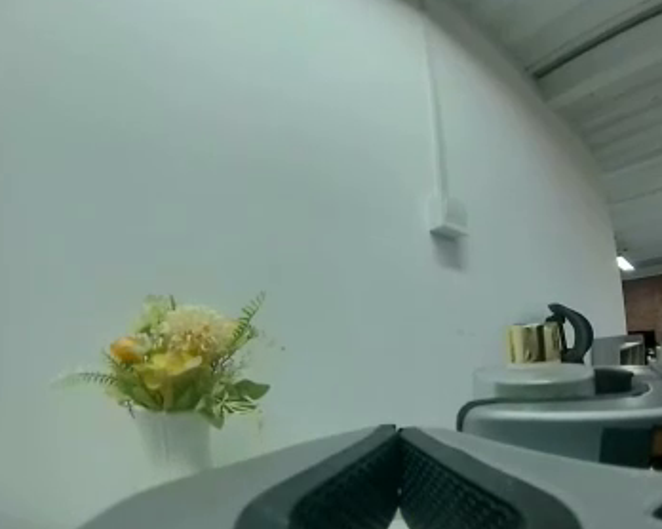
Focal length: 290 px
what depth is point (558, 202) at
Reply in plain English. Its depth is about 951 millimetres.
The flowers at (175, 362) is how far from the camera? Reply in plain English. Maybe 219 millimetres.
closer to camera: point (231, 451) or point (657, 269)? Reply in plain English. That's point (231, 451).
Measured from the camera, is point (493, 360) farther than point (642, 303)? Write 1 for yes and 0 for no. 0
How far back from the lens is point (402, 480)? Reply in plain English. It's roughly 89 millimetres from the lens.
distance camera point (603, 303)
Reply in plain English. It's roughly 1052 millimetres from the lens.
